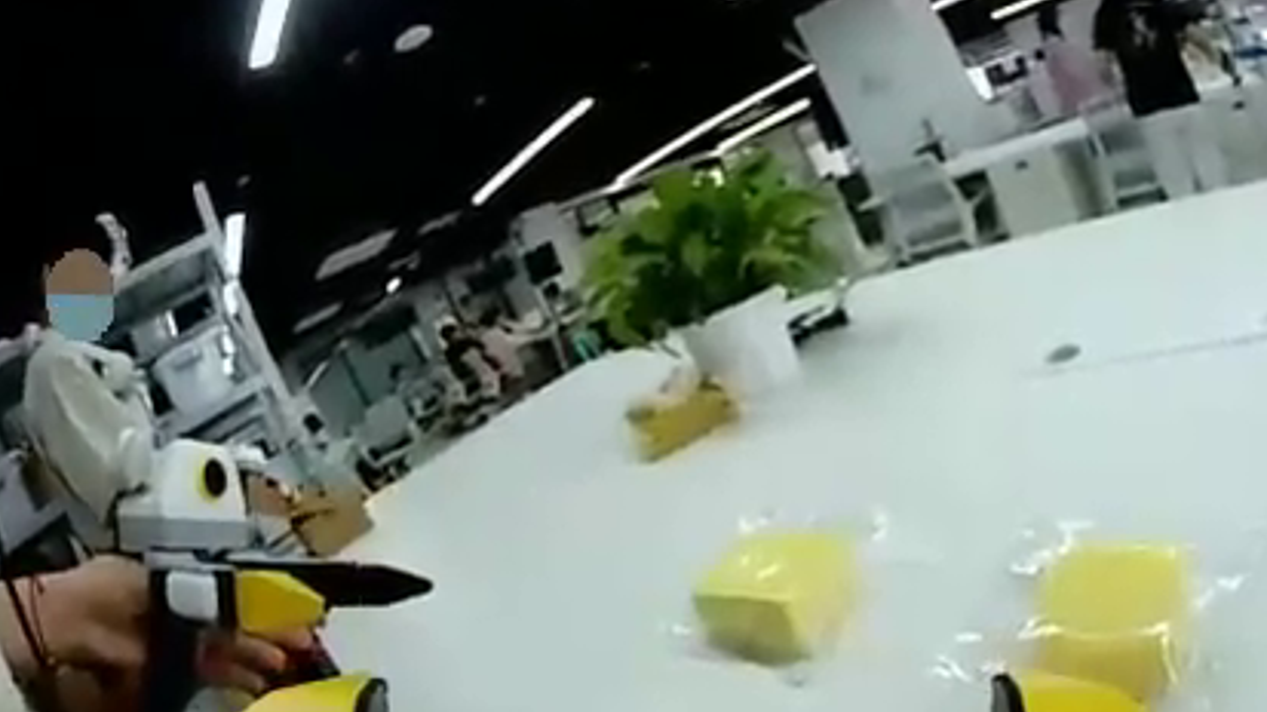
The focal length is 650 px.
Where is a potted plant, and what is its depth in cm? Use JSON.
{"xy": [700, 271], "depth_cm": 79.2}
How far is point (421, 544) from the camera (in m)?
0.96
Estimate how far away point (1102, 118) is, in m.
2.33
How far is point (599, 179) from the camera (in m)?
5.42
